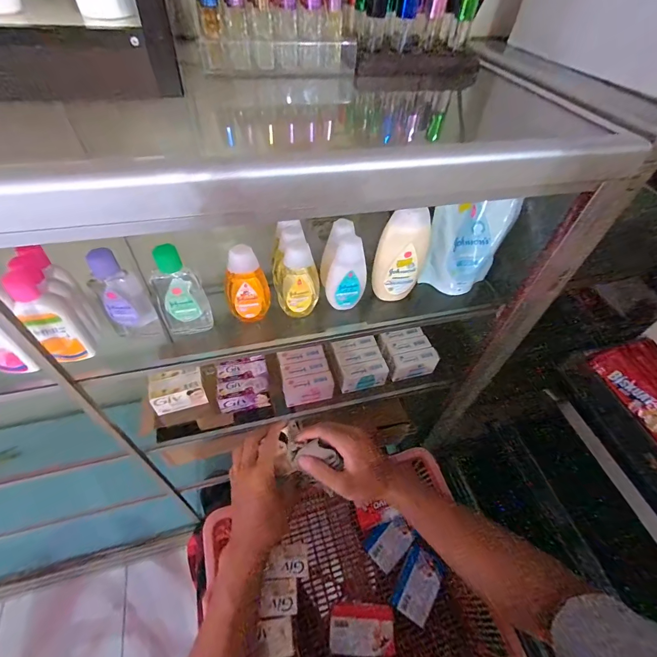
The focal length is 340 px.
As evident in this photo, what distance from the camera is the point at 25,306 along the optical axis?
0.36 m

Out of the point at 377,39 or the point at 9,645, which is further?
the point at 9,645

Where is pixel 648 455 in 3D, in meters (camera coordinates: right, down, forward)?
(0.494, 0.196, 0.531)

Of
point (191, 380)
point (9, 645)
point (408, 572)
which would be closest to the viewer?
point (408, 572)

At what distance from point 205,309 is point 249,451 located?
0.20m

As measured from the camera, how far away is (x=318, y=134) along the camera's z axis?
49.7 cm

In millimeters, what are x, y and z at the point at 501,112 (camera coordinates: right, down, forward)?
(277, -347, 553)

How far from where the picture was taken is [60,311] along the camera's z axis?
0.39 meters

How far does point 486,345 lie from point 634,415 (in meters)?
0.24

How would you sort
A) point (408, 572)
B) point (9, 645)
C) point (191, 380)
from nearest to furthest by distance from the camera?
point (408, 572) < point (191, 380) < point (9, 645)

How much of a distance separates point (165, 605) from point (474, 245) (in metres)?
1.23

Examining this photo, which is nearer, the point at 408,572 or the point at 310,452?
the point at 310,452

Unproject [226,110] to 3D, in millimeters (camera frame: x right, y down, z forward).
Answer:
(-133, -285, 450)

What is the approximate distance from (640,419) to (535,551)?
30.9 centimetres

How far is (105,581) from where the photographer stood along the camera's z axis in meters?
0.94

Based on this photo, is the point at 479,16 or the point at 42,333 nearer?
the point at 42,333

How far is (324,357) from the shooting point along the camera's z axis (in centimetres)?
67.4

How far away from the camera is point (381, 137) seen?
1.747 ft

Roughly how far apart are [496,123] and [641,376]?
1.552ft

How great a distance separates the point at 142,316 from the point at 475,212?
0.47 metres

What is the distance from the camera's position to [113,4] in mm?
312

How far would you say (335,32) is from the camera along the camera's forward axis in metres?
0.41

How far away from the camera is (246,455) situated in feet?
1.46
